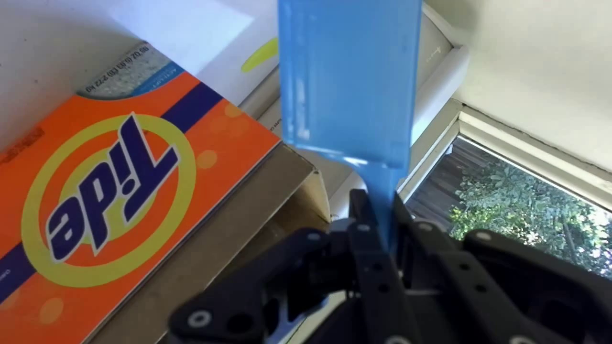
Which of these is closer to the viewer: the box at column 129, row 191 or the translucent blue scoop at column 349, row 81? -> the translucent blue scoop
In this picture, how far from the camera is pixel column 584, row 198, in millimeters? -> Roughly 742 mm from the viewpoint.
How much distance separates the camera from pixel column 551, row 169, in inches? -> It's about 29.8 in away.
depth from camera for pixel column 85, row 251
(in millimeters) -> It's 237 mm away.
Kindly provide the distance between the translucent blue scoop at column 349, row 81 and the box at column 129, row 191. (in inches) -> It comes to 7.5 in.
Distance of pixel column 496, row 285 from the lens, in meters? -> Estimated at 0.089 m.
